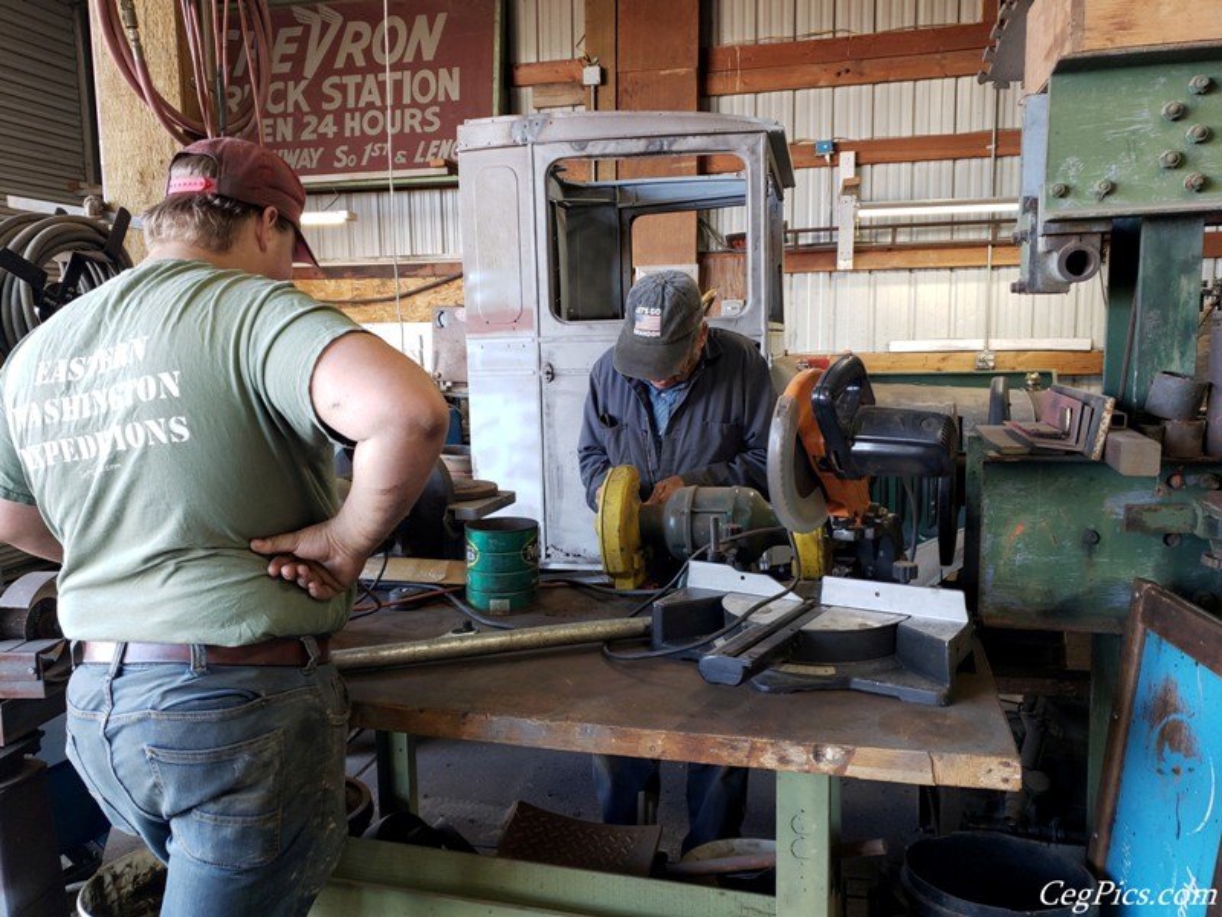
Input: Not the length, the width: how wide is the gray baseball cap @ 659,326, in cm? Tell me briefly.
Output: Side to side, the width of the gray baseball cap @ 659,326 is about 16.0 cm.
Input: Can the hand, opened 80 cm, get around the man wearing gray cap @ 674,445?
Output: Yes.
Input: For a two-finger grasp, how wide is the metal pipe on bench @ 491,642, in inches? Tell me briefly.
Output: The real-world width of the metal pipe on bench @ 491,642 is close to 1.4 in.
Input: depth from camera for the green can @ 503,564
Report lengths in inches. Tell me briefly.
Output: The green can @ 503,564 sits 82.6 in from the camera.
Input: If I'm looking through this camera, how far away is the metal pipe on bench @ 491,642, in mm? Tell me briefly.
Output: The metal pipe on bench @ 491,642 has a depth from the camera of 1829 mm.
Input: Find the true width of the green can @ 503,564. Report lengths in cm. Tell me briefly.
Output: The real-world width of the green can @ 503,564 is close to 13.2 cm.
